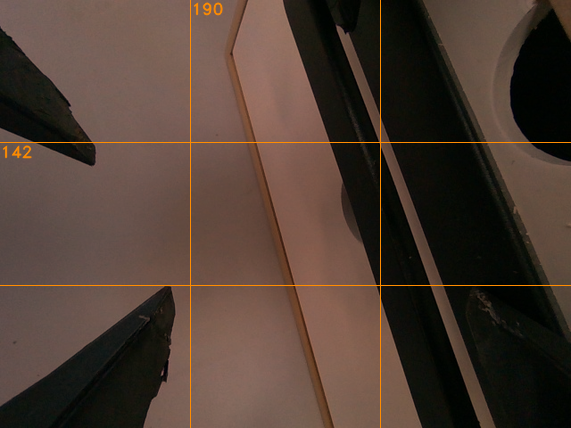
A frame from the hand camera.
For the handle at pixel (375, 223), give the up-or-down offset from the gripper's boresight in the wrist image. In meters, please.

The up/down offset of the handle at pixel (375, 223) from the tool axis, in the gripper's frame, is 0.023 meters up.

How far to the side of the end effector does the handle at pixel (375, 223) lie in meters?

The off-center distance of the handle at pixel (375, 223) from the gripper centerline is 0.015 meters right.

